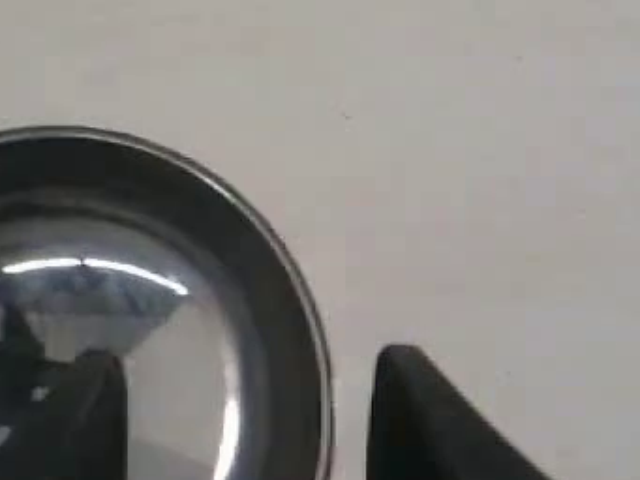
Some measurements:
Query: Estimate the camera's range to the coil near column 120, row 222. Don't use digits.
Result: no coil in this image
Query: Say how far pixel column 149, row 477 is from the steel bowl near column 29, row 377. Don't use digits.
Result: four centimetres
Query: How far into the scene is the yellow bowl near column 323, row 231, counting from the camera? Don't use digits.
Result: no yellow bowl in this image
